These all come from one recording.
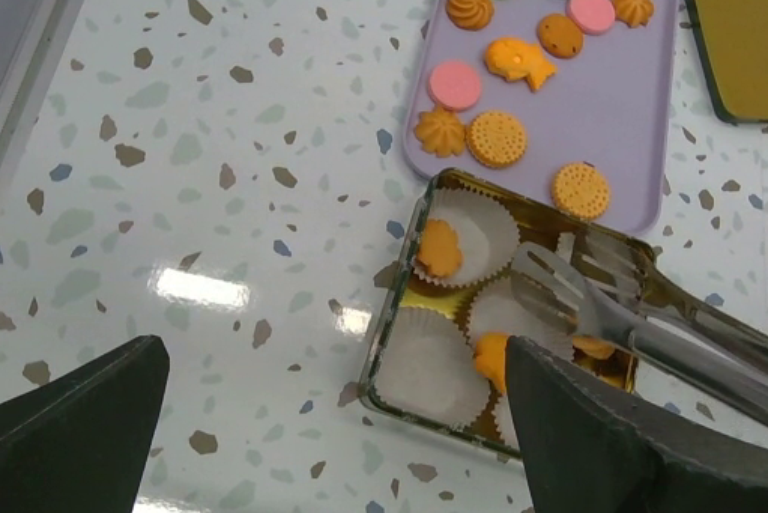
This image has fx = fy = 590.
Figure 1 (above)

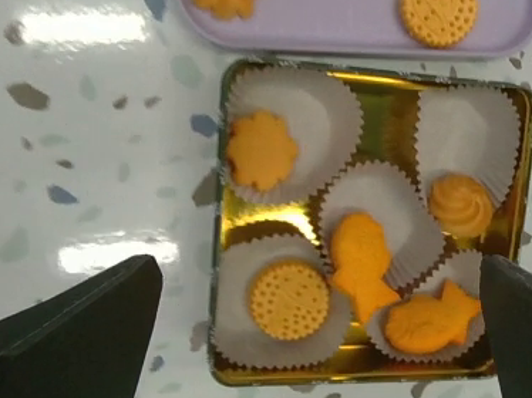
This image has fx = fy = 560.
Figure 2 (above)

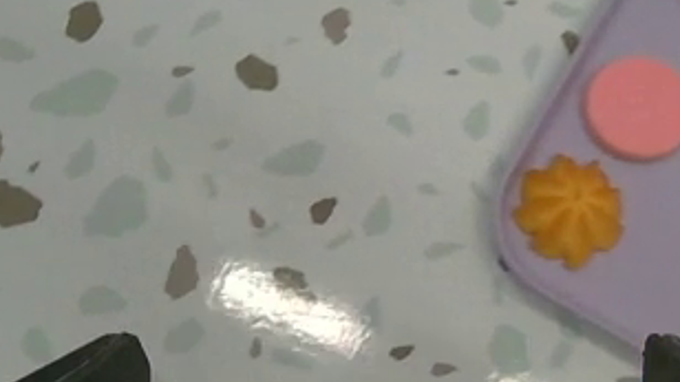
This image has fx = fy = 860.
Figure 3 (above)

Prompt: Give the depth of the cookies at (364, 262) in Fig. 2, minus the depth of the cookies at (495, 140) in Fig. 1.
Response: -6.0 inches.

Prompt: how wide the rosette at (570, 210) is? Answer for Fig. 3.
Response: 1.6 inches.

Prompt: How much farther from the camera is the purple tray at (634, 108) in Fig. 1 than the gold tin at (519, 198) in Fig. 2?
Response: 7.3 inches.

